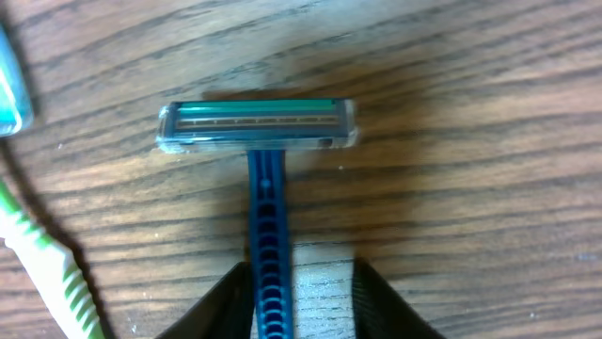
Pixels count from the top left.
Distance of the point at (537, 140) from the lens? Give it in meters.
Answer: 0.081
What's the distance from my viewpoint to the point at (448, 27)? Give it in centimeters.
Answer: 7.4
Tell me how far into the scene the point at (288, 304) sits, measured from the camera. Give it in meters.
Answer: 0.099
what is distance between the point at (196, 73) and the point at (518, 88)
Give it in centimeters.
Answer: 8.4
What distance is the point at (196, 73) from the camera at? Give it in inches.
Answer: 3.2
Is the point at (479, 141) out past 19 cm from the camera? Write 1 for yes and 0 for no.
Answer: 0
